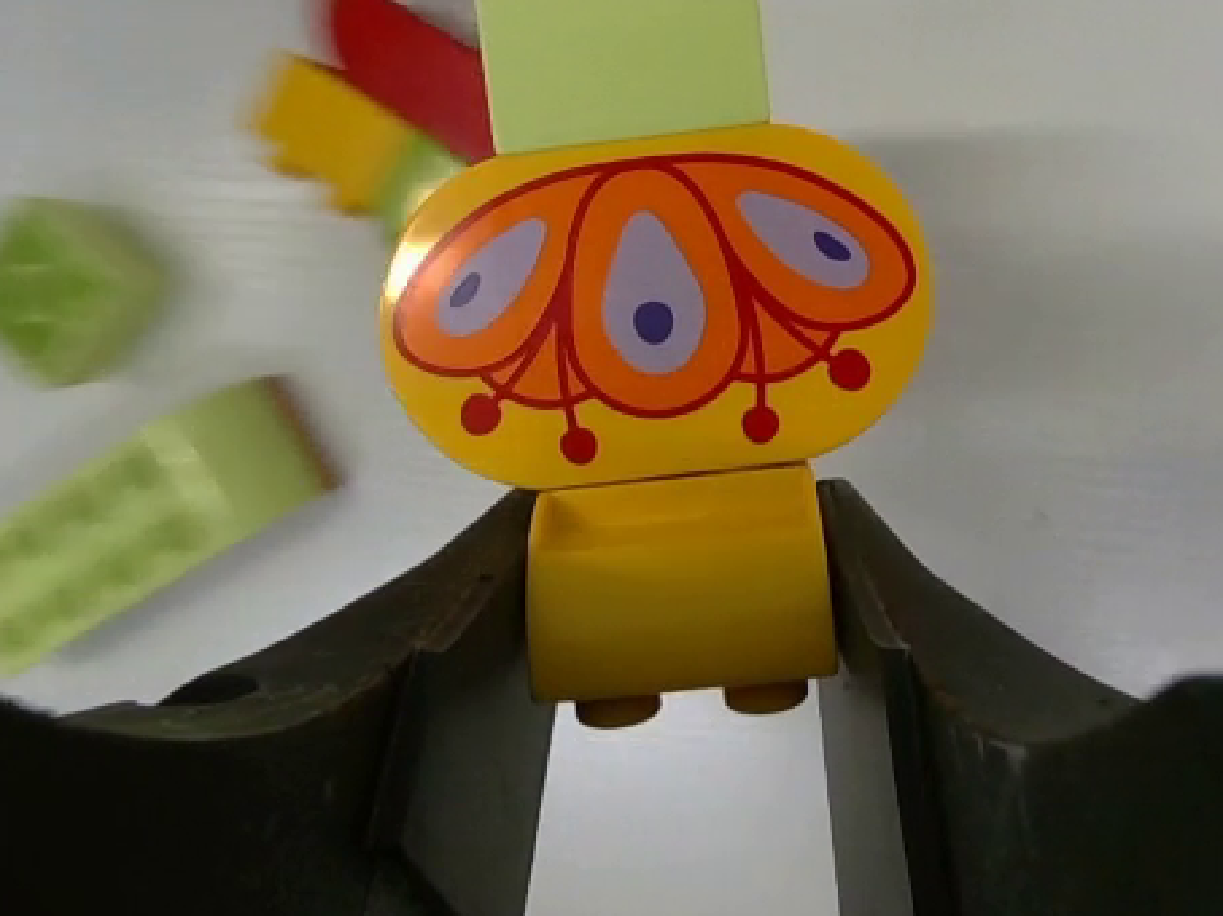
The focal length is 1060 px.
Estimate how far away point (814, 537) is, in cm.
11.3
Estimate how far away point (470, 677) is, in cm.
8.9
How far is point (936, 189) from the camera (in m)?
0.23
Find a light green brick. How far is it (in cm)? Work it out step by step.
Location: (634, 49)
Endpoints: (486, 70), (761, 37)
Apparent size = √((761 - 486)² + (70 - 37)²) = 277 px
True size ≈ 3.1 cm
Distance = focal length × true size / apparent size = 1060 × 3.1 / 277 = 11.9 cm
